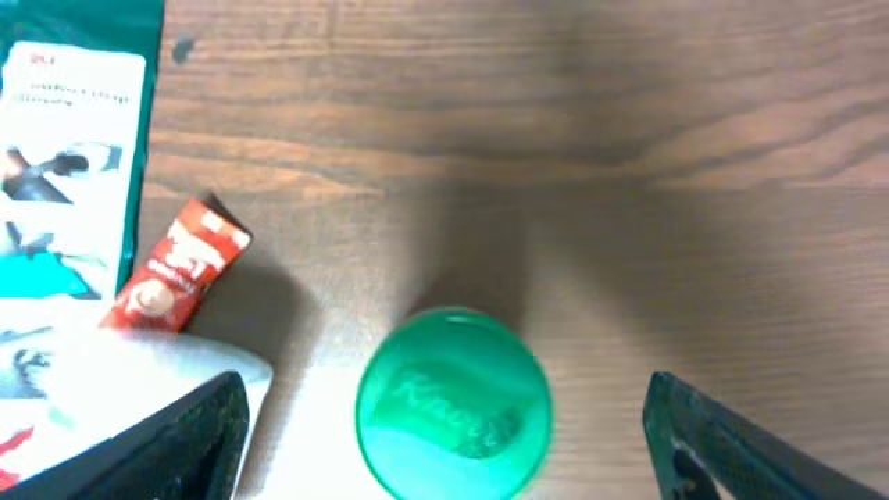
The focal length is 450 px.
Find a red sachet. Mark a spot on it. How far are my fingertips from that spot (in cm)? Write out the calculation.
Where the fingertips would meet: at (439, 413), depth ≈ 9.5 cm
Red sachet: at (178, 264), depth ≈ 22.1 cm
Forward = object depth - fingertip depth = 22.1 - 9.5 = 12.6 cm
Right of the fingertips ≈ -12.9 cm
Down from the fingertips ≈ -2.7 cm
Distance = sqrt(forward^2 + right^2 + down^2) = sqrt(12.6^2 + (-12.9)^2 + (-2.7)^2) = 18.2 cm
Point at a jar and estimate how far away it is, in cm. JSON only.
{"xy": [454, 403], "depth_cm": 14.2}
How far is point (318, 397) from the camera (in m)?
0.226
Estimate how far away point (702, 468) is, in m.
0.075
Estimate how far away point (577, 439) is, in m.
0.224
